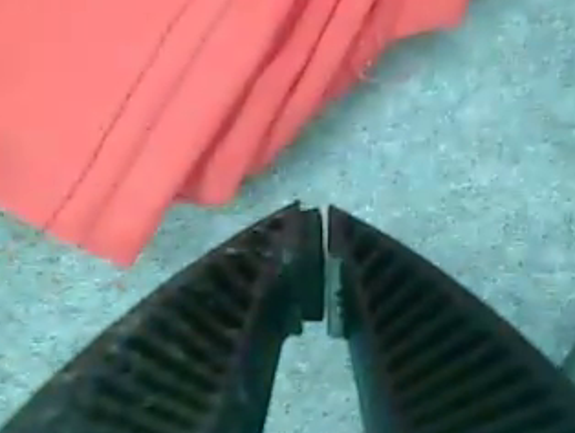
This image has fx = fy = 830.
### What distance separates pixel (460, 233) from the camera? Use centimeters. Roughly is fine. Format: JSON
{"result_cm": 20}

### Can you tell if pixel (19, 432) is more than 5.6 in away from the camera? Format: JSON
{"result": false}

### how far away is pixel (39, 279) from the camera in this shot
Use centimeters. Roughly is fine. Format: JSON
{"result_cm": 21}

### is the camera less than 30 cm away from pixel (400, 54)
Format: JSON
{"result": true}

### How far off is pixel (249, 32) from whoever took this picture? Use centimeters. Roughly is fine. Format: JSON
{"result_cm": 15}

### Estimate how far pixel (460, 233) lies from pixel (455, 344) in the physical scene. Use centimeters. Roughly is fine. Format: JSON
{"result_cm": 10}

